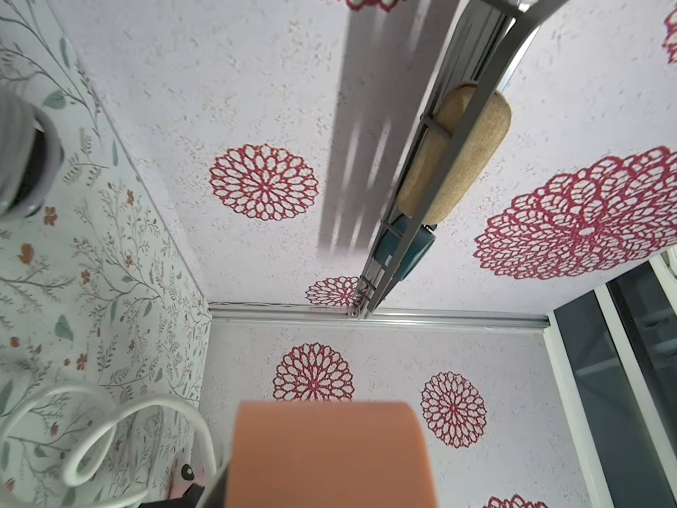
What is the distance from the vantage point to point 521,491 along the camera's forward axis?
83.4 cm

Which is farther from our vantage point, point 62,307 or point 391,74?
point 391,74

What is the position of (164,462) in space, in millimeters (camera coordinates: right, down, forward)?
(-285, 319, 541)

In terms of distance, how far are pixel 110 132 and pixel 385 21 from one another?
306 millimetres

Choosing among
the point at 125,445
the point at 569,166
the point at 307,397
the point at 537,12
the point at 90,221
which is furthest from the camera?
the point at 307,397

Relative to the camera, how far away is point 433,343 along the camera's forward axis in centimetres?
99.1

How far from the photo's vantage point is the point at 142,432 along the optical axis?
0.459m

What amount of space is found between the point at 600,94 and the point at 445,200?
232 millimetres

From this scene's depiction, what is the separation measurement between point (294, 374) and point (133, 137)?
655 mm

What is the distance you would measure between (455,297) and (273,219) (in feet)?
1.801

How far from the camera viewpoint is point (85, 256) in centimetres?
32.7

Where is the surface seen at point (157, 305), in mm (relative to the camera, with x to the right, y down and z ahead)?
(-268, 72, 497)

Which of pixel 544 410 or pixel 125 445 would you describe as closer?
pixel 125 445

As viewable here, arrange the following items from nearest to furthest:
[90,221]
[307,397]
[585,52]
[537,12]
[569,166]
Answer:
[537,12]
[90,221]
[585,52]
[569,166]
[307,397]

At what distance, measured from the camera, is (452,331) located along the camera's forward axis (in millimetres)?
1017

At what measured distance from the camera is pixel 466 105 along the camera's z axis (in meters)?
0.279

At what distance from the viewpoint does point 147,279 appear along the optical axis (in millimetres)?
463

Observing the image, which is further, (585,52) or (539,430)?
(539,430)

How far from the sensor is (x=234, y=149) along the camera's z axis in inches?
18.92

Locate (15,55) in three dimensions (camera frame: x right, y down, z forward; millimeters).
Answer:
(-233, -134, 242)

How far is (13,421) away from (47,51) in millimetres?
272

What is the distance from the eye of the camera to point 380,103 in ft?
1.390

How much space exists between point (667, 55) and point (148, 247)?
2.104 ft
